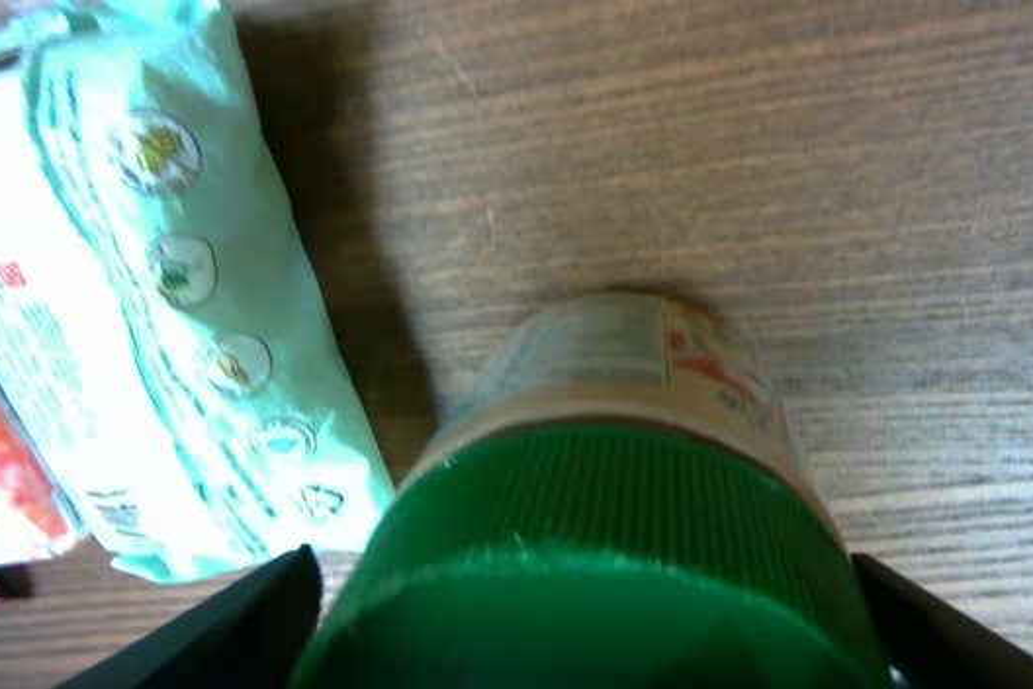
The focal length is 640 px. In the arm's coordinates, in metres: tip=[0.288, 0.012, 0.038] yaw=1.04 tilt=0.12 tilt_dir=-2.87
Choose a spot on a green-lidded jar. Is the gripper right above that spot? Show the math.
Green-lidded jar: at (607, 558)
Spot straight below the gripper: (597, 431)
Offset right in the image ≈ 0.005 m
Offset up in the image ≈ 0.029 m (as if seen from straight overhead; perspective puts the point's pixel below the landing spot)
Image right, in the arm's axes = (cos(yaw), sin(yaw)) = (cos(1.04), sin(1.04)) = (0.506, 0.862)
Image up, in the arm's axes = (-sin(yaw), cos(yaw)) = (-0.862, 0.506)
Move = offset right · image right + offset up · image up = 0.005 · (0.506, 0.862) + 0.029 · (-0.862, 0.506) = (-0.022, 0.019) m
Target = tip + move = (0.288, 0.012) + (-0.022, 0.019) = (0.266, 0.031) m
Distance to move = √((-0.022)² + 0.019²) = 0.029 m
Lined up (within 0.02 m)? 0.029 ≥ 0.02, so no
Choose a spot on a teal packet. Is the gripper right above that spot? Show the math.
Teal packet: at (141, 312)
Spot straight below the gripper: (597, 431)
Offset right in the image ≈ -0.077 m
Offset up in the image ≈ 0.035 m
Image right, in the arm's axes = (cos(yaw), sin(yaw)) = (cos(1.04), sin(1.04)) = (0.506, 0.862)
Image up, in the arm's axes = (-sin(yaw), cos(yaw)) = (-0.862, 0.506)
Move = offset right · image right + offset up · image up = -0.077 · (0.506, 0.862) + 0.035 · (-0.862, 0.506) = (-0.069, -0.049) m
Target = tip + move = (0.288, 0.012) + (-0.069, -0.049) = (0.219, -0.037) m
Distance to move = √((-0.069)² + (-0.049)²) = 0.085 m
Lined up (within 0.02 m)? 0.085 ≥ 0.02, so no
